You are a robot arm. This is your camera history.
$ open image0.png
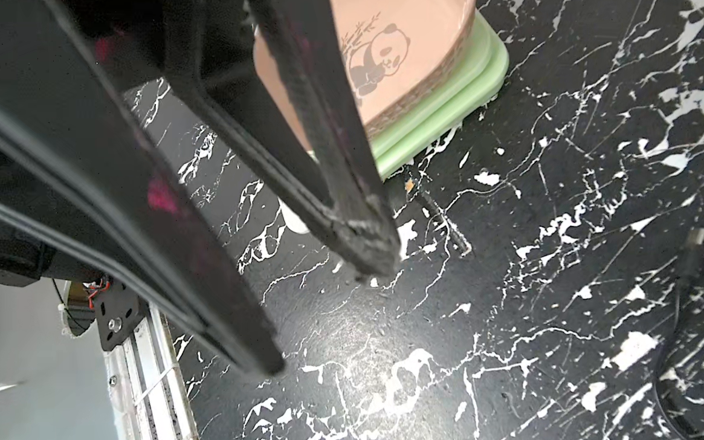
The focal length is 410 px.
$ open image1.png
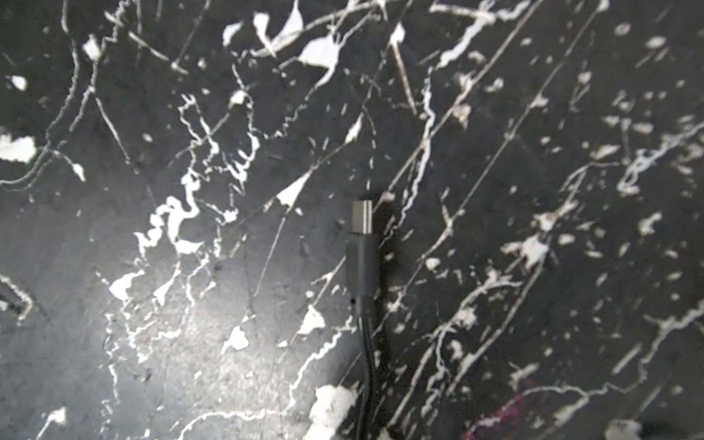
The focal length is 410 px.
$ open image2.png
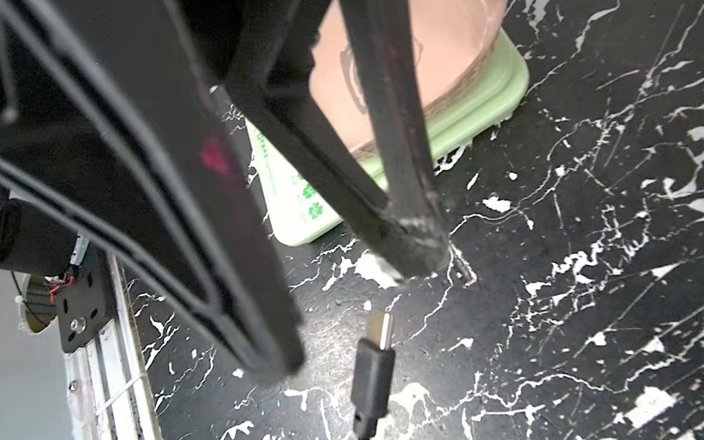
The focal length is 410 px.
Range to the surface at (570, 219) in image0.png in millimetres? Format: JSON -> {"answer_mm": 213}
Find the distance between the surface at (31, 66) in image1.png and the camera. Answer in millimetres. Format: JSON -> {"answer_mm": 115}
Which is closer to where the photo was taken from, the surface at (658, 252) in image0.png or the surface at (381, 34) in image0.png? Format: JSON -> {"answer": "surface at (658, 252) in image0.png"}
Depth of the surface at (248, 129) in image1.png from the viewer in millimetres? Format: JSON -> {"answer_mm": 107}
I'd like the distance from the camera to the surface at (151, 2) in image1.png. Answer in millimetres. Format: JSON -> {"answer_mm": 109}
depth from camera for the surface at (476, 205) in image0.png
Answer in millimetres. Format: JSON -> {"answer_mm": 245}
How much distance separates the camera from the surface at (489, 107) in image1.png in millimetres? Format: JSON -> {"answer_mm": 97}
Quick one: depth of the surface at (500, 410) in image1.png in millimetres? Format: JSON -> {"answer_mm": 102}
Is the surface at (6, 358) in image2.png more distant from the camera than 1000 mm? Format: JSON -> {"answer": false}
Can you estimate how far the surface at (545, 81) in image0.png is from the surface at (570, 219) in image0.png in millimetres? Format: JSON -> {"answer_mm": 81}
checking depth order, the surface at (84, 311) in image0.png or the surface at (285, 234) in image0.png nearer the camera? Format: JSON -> {"answer": "surface at (285, 234) in image0.png"}
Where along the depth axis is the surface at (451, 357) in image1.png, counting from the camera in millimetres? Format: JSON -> {"answer_mm": 103}
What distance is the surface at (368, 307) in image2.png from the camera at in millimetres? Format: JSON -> {"answer_mm": 251}
